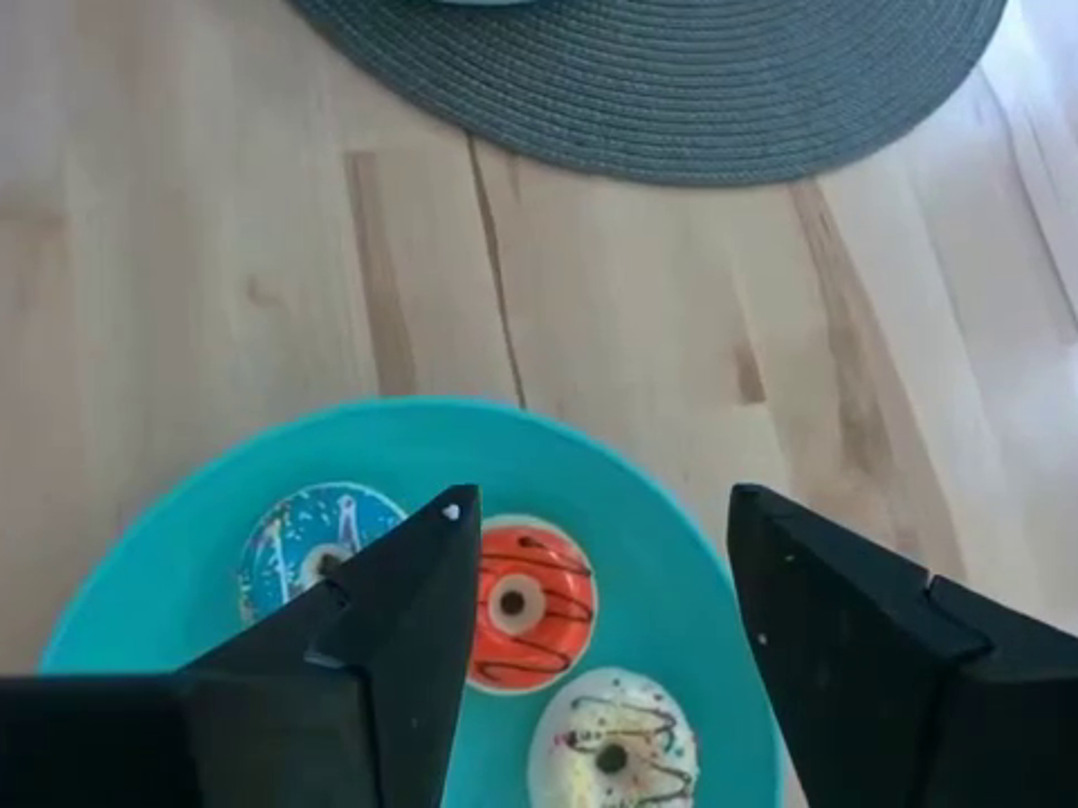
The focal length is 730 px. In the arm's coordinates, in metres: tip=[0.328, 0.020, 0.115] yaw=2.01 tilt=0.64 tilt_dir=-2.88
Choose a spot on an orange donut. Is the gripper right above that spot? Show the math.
Orange donut: at (537, 575)
Going straight down, the gripper lands at: (542, 562)
Offset right in the picture ≈ -0.002 m
Offset up in the picture ≈ -0.004 m
Picture right, in the arm's axes = (cos(yaw), sin(yaw)) = (cos(2.01), sin(2.01)) = (-0.425, 0.905)
Picture up, in the arm's axes = (-sin(yaw), cos(yaw)) = (-0.905, -0.425)
Move = offset right × picture right + offset up × picture up = -0.002 × (-0.425, 0.905) + (-0.004) × (-0.905, -0.425) = (0.004, 0.000) m
New position = tip + move = (0.328, 0.020) + (0.004, 0.000) = (0.332, 0.020) m
Distance to move = √(0.004² + 0.000²) = 0.004 m
Lined up (within 0.02 m)? 0.004 < 0.02, so yes
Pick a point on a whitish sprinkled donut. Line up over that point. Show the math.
Whitish sprinkled donut: at (611, 750)
Going straight down, the gripper lands at: (542, 562)
Offset right in the picture ≈ 0.020 m
Offset up in the picture ≈ -0.050 m
Picture right, in the arm's axes = (cos(yaw), sin(yaw)) = (cos(2.01), sin(2.01)) = (-0.425, 0.905)
Picture up, in the arm's axes = (-sin(yaw), cos(yaw)) = (-0.905, -0.425)
Move = offset right × picture right + offset up × picture up = 0.020 × (-0.425, 0.905) + (-0.050) × (-0.905, -0.425) = (0.037, 0.039) m
New position = tip + move = (0.328, 0.020) + (0.037, 0.039) = (0.365, 0.059) m
Distance to move = √(0.037² + 0.039²) = 0.054 m
Lined up before the move (within 0.02 m)? 0.054 ≥ 0.02, so no
